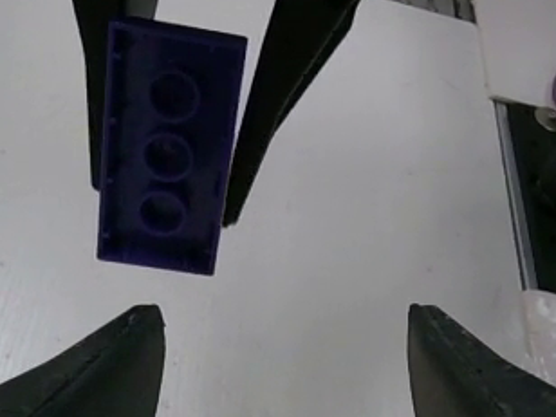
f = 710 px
**Compare the depth of the spot at pixel (132, 392) and the spot at pixel (78, 255); which is closer to the camera?
(A) the spot at pixel (78, 255)
(B) the spot at pixel (132, 392)**
B

**Camera-wise, the spot at pixel (179, 69) or the spot at pixel (327, 358), which is closer?
(A) the spot at pixel (179, 69)
(B) the spot at pixel (327, 358)**
A

**Please give distance of the spot at pixel (466, 80) from the spot at pixel (448, 152).
(A) 5.3 cm
(B) 10.3 cm**
B

